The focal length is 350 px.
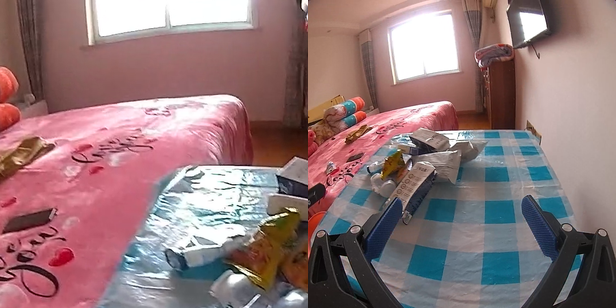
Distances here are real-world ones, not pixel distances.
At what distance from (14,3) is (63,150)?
8.203 feet

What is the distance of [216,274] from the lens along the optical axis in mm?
340

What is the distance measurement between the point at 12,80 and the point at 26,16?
3.459ft

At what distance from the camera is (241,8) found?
263.3 cm

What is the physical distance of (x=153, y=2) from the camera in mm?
2845

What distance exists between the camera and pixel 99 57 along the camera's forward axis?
3009 millimetres

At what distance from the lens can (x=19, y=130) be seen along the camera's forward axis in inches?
78.32

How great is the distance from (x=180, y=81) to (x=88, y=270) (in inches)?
97.88

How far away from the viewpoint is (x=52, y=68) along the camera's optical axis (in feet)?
10.293

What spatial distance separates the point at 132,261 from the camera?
0.380m

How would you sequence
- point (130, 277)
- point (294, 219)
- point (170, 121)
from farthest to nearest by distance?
point (170, 121) → point (130, 277) → point (294, 219)

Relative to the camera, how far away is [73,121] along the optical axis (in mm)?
1821

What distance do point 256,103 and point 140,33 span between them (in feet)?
3.796

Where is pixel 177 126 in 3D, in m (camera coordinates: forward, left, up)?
(1.279, -0.083, 0.100)

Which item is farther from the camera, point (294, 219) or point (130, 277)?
point (130, 277)

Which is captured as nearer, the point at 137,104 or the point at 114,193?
the point at 114,193

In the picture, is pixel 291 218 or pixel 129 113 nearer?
pixel 291 218

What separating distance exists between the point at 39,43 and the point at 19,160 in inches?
86.88

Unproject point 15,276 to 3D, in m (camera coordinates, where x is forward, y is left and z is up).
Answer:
(0.575, 0.265, -0.203)

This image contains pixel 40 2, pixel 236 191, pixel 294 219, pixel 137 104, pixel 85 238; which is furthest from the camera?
pixel 40 2

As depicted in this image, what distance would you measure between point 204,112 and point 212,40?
4.809 feet

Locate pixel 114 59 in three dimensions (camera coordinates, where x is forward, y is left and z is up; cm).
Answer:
(298.0, 37.0, 83.2)

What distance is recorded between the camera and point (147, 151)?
1.043 m
